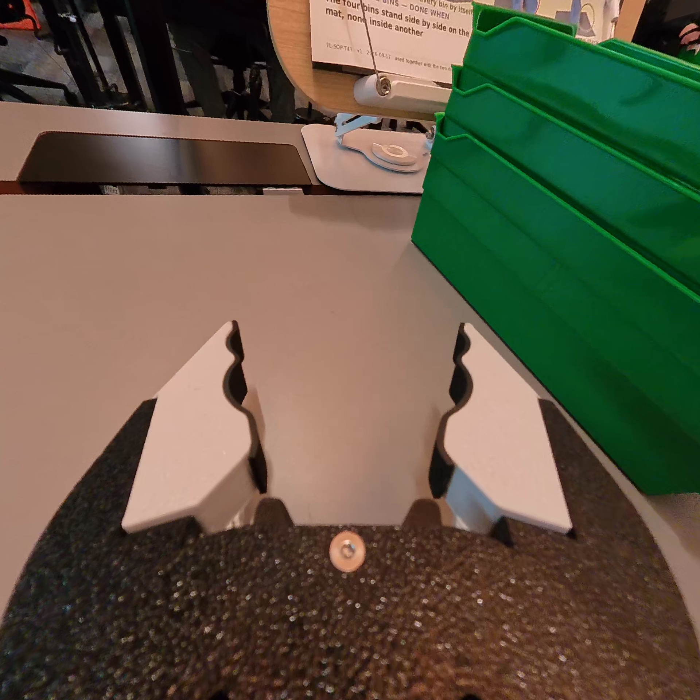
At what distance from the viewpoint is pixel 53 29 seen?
3.301ft

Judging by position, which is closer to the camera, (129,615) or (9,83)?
(129,615)

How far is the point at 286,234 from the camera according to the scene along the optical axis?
0.884ft

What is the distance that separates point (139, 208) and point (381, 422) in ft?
0.894

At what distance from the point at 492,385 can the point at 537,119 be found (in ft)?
0.550

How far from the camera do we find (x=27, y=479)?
0.135 m

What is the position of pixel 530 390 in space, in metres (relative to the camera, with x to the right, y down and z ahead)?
(0.055, 0.012, 0.090)

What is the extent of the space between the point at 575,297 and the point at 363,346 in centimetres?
13.3

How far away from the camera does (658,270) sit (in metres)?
0.138

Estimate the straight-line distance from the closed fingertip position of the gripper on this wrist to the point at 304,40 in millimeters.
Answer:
210

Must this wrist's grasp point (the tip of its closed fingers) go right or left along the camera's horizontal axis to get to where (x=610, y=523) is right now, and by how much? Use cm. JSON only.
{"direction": "right", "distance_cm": 5.1}

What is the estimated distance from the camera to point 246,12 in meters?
1.087

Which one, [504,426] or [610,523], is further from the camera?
[504,426]

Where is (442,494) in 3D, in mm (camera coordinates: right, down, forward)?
(24, 38, 76)

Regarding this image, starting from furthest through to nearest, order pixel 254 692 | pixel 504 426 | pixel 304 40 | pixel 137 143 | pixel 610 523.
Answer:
pixel 137 143
pixel 304 40
pixel 504 426
pixel 610 523
pixel 254 692

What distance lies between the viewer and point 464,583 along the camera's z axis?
0.152 feet

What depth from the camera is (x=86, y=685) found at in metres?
0.037

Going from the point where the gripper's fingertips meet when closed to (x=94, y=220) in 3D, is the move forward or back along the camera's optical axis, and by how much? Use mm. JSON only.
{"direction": "forward", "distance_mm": 84}

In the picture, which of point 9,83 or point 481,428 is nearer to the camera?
point 481,428

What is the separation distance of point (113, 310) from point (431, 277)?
0.246 meters

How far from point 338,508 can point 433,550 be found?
0.113 meters

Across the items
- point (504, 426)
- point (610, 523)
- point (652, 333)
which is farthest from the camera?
point (652, 333)

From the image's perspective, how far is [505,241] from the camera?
203 millimetres

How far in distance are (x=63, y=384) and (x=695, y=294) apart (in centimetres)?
31.6

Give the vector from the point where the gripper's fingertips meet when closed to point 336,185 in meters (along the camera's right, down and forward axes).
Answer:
(-0.015, -0.168, 0.173)

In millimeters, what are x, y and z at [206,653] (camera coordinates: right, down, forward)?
(-19, 41, 40)

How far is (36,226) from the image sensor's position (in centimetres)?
22.3
